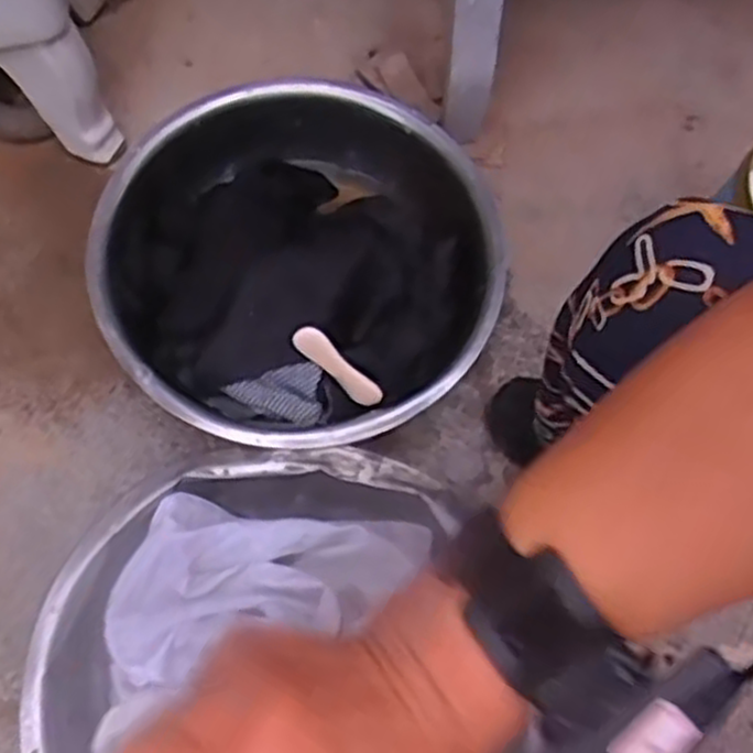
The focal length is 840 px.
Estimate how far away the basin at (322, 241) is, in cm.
74.6
